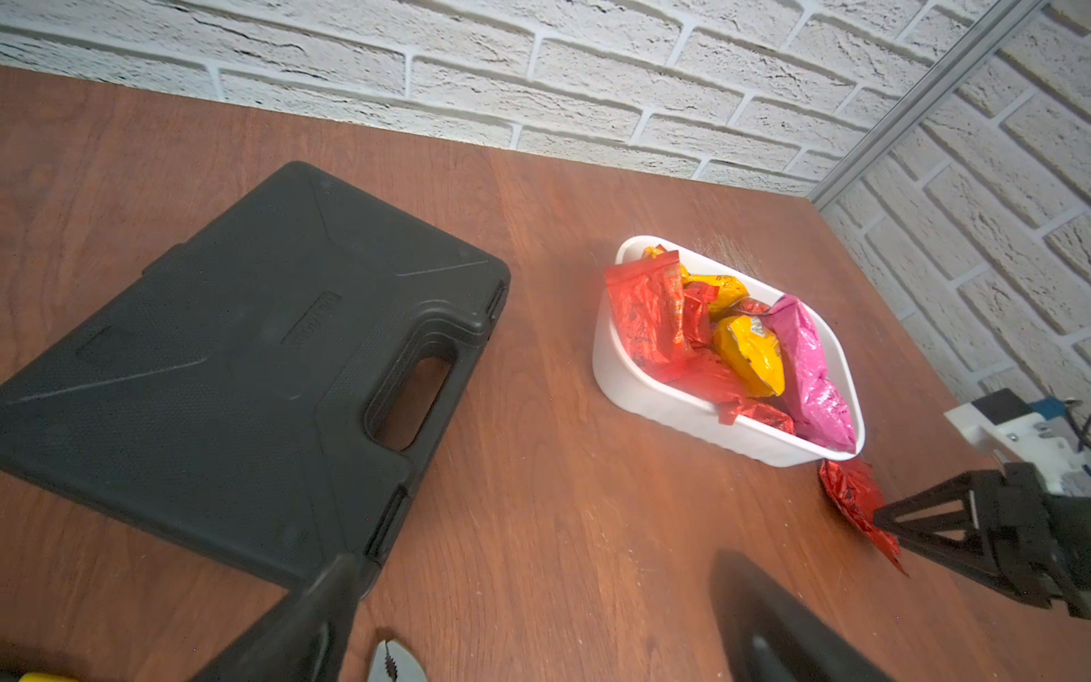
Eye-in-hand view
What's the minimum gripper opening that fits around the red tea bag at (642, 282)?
roughly 4.8 centimetres
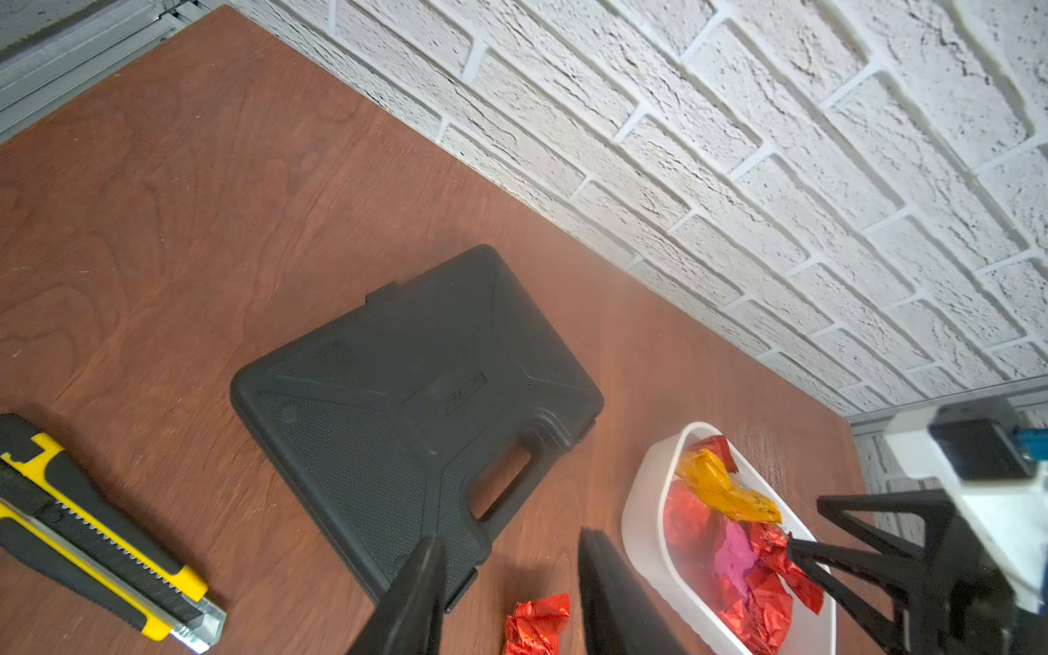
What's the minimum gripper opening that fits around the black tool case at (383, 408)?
roughly 22.4 centimetres
